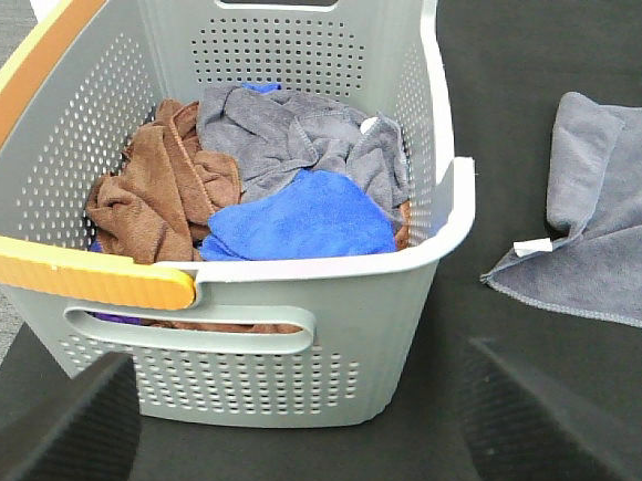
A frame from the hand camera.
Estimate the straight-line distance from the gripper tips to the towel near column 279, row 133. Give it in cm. 39.1 centimeters.
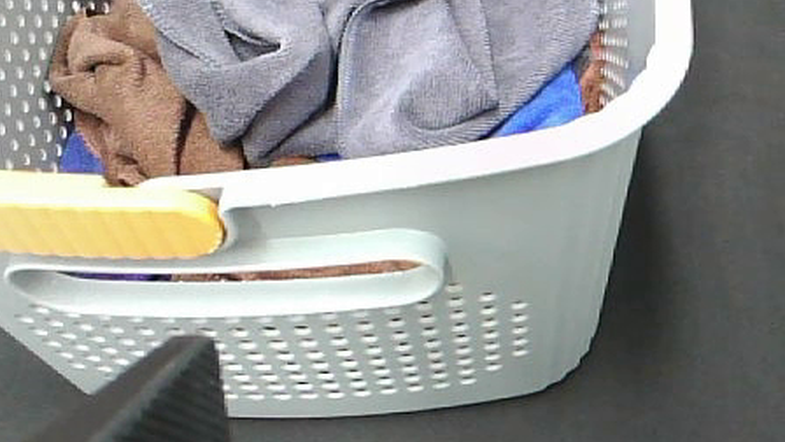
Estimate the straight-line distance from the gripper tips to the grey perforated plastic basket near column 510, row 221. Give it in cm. 11.7 centimeters.
